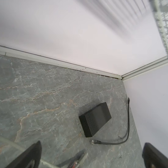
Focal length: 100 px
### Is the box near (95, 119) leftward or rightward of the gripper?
Right

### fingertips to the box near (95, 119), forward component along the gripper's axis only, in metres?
Approx. 0.207 metres

